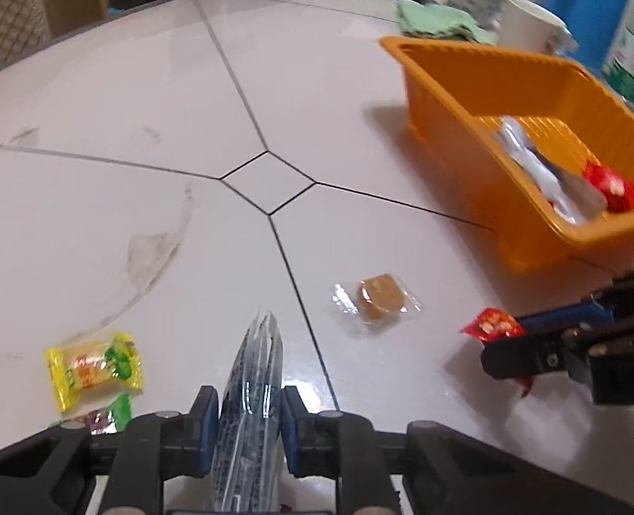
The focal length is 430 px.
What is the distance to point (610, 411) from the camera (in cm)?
20.8

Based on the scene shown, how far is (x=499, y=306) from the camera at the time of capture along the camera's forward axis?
24.1 cm

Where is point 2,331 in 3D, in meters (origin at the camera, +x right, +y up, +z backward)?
(-0.167, -0.037, -0.182)

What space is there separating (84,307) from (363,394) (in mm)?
149

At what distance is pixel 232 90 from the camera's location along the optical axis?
0.340 m

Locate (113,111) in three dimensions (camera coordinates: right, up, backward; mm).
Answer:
(-160, 123, -307)

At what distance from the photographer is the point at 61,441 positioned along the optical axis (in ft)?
0.248

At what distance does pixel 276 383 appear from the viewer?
5.56 inches

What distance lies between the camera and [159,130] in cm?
29.6

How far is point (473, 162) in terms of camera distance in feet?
0.852

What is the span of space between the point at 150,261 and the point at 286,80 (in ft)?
0.730

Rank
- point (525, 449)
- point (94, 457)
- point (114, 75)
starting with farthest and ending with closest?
point (114, 75) → point (525, 449) → point (94, 457)

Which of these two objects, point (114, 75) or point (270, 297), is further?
point (114, 75)

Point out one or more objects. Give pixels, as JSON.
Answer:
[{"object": "clear packet", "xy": [253, 382]}]

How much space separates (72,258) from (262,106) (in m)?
0.191

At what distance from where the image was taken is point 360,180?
11.36 inches

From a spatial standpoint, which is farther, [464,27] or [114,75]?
[464,27]

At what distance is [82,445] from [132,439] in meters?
0.012
